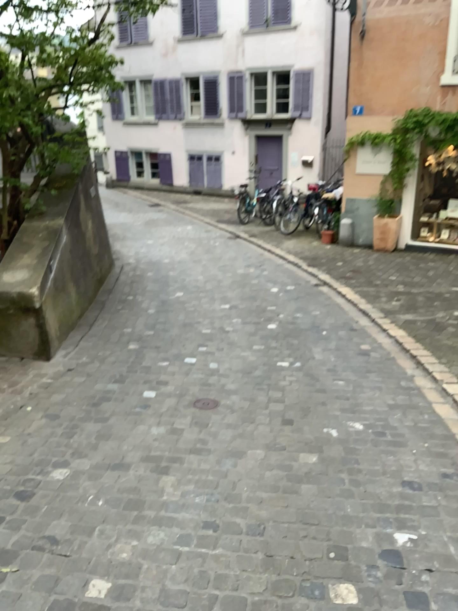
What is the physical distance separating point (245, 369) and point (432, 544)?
6.69 ft

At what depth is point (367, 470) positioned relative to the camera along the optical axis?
8.66 ft

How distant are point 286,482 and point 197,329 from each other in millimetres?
2317

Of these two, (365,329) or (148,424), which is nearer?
(148,424)

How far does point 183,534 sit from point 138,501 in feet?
1.05

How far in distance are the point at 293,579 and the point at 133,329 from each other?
118 inches

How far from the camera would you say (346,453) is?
280cm

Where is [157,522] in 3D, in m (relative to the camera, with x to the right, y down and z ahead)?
(-0.31, 0.98, 2.24)

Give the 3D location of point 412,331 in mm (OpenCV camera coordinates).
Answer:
(1689, 301, 4672)

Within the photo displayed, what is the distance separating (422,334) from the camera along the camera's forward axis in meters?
4.61

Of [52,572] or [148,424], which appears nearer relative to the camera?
[52,572]

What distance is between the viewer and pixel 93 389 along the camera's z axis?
140 inches

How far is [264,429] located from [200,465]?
538 millimetres

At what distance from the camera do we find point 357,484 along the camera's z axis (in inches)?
99.1

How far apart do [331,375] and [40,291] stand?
2339 millimetres

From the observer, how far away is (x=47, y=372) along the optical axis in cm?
384

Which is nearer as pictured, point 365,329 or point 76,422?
point 76,422

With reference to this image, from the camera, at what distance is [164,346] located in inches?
171

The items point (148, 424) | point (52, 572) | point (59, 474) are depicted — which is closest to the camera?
point (52, 572)

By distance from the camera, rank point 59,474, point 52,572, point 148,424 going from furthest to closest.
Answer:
point 148,424, point 59,474, point 52,572

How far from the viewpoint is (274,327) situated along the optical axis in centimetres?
478

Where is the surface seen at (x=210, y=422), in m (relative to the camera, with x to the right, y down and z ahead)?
(-0.11, 0.76, 3.13)

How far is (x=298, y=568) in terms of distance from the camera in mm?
1981
